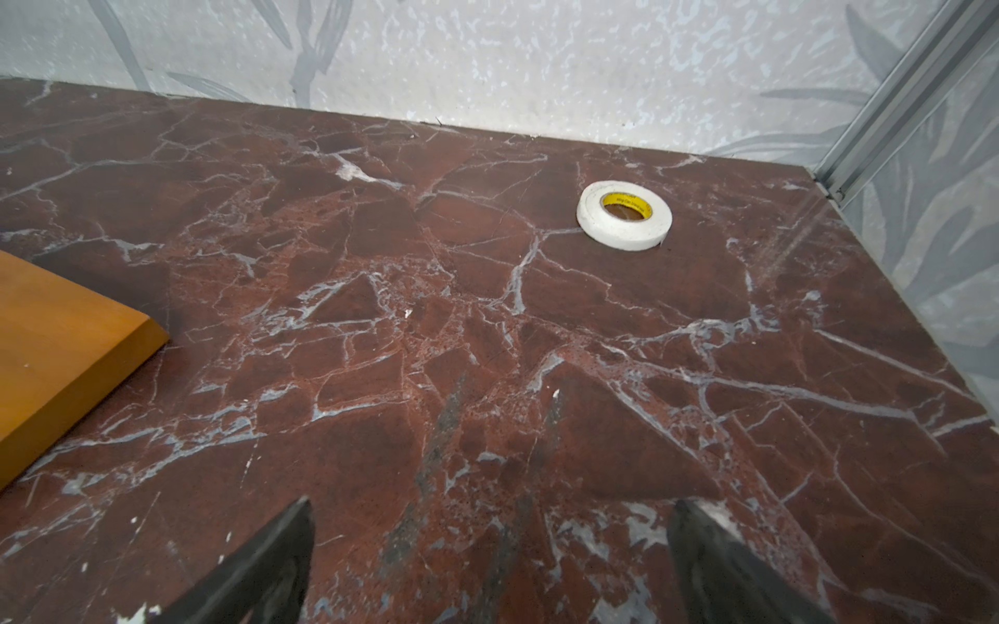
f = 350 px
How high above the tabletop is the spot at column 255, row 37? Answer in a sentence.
Its height is 0.045 metres.
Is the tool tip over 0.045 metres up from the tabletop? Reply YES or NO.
YES
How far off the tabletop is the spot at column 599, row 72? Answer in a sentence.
It's 0.045 metres up.
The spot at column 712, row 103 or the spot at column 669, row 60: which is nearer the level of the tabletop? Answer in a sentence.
The spot at column 712, row 103 is lower.
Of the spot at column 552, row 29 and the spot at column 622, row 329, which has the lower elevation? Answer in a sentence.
It's the spot at column 622, row 329.
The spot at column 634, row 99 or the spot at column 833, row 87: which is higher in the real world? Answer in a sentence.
It's the spot at column 833, row 87.
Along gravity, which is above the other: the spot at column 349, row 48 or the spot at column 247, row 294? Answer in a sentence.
The spot at column 349, row 48 is higher.
